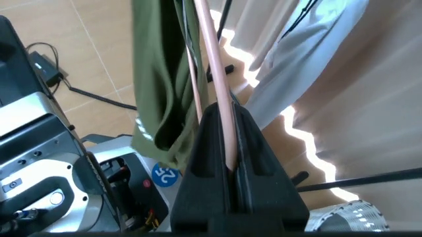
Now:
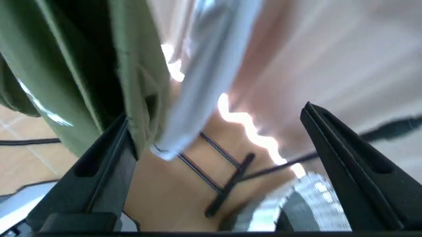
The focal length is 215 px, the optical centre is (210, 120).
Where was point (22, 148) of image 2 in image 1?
[122, 109]
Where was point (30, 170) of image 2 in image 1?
[123, 127]
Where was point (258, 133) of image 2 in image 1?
[318, 154]
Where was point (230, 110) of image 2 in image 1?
[294, 126]
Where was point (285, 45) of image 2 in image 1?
[368, 73]
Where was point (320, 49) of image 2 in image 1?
[407, 82]
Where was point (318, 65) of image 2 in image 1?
[400, 98]
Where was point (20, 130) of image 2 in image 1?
[124, 95]
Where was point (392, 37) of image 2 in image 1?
out of view
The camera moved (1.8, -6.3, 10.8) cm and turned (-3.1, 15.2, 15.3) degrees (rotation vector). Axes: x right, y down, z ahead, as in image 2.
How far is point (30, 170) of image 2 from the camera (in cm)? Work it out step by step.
In image 1: (123, 127)
Lens distortion: too large to triangulate
Estimated depth ≈ 84.2 cm
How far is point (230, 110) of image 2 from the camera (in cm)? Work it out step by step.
In image 1: (294, 126)
Lens distortion: small
Without the rotation = (294, 126) rotated by (3.1, -15.2, -15.3) degrees = (231, 101)
Shift in y = 101 - 110 = -9 px, too small to triangulate
Estimated depth ≈ 114.9 cm
